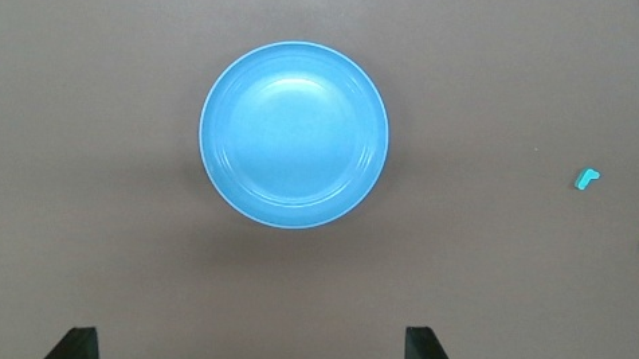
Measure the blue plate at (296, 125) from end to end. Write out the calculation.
True span ≈ 19.6 cm
Edges: (199, 135), (387, 135)
Span in the image = 387 - 199 = 188 px
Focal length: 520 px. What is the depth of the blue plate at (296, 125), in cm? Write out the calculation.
Distance from the camera = focal length · true span / span in the image = 520 · 19.6 / 188 = 54.2 cm
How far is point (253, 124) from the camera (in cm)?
55.9
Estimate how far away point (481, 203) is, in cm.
58.1
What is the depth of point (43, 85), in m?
0.557
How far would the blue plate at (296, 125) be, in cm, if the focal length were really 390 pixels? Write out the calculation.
Distance from the camera = focal length · true span / span in the image = 390 · 19.6 / 188 = 40.7 cm
